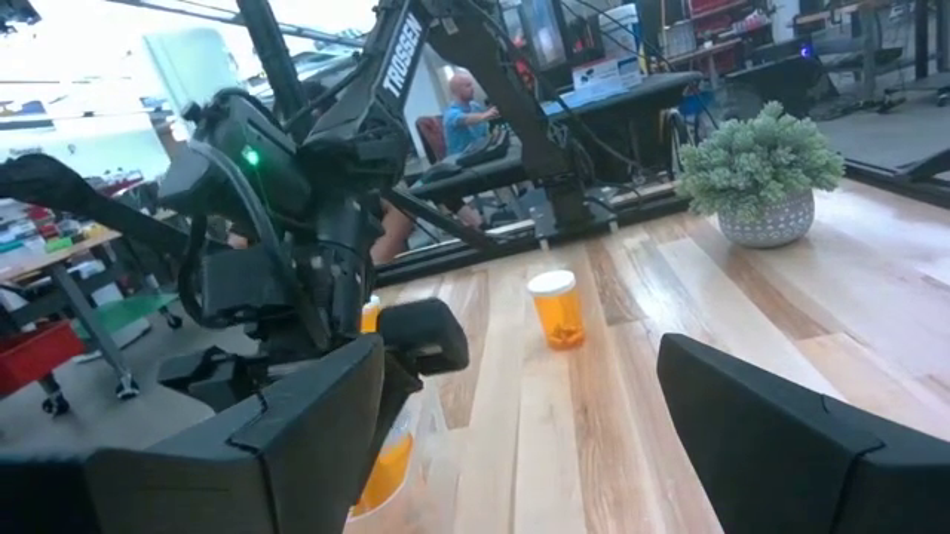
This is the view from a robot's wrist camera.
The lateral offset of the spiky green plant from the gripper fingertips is 0.259 meters right.
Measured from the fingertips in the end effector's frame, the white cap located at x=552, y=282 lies 0.060 meters right, 0.114 meters down and 0.325 meters forward.
